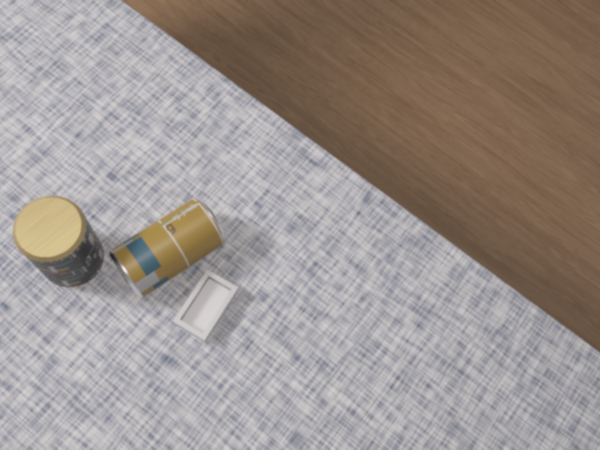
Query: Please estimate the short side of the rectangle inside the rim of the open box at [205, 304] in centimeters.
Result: 3.2 cm.
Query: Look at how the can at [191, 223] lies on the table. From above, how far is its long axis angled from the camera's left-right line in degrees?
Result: 37°.
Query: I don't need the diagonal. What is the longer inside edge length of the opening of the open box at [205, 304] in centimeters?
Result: 6.1 cm.
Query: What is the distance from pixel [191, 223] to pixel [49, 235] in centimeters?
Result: 15.2 cm.
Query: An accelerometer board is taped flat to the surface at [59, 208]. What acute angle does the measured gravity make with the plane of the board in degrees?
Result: 90°.
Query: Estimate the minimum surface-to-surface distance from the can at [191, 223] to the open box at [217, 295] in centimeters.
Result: 1.4 cm.
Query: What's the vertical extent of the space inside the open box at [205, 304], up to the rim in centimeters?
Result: 1.3 cm.
